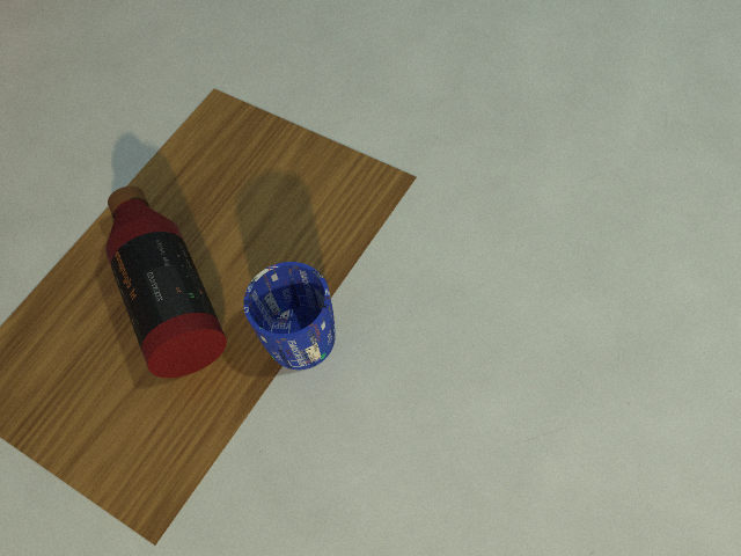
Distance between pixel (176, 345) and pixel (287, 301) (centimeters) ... 9.0 centimetres
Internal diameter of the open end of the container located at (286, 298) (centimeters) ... 5.4 centimetres
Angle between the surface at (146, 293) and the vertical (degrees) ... 73°
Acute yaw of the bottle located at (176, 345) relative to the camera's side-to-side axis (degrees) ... 64°
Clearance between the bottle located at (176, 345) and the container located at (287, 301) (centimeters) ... 2.3 centimetres
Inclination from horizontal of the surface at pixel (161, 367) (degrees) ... 90°
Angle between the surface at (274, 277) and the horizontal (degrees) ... 88°
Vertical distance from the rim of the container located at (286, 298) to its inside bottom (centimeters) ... 5.6 centimetres
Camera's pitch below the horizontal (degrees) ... 60°
